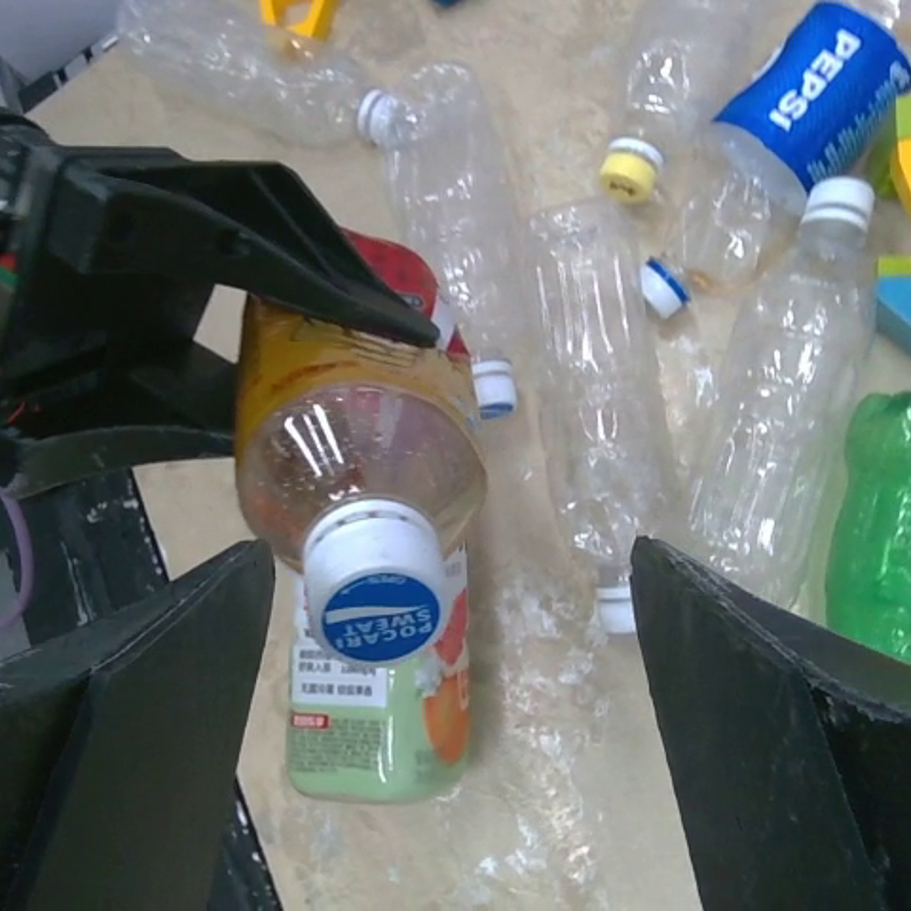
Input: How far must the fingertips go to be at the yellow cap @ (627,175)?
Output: Distance from the fingertips to the yellow cap @ (627,175): 30.8 centimetres.
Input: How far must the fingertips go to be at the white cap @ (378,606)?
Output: Distance from the fingertips to the white cap @ (378,606): 1.7 centimetres.
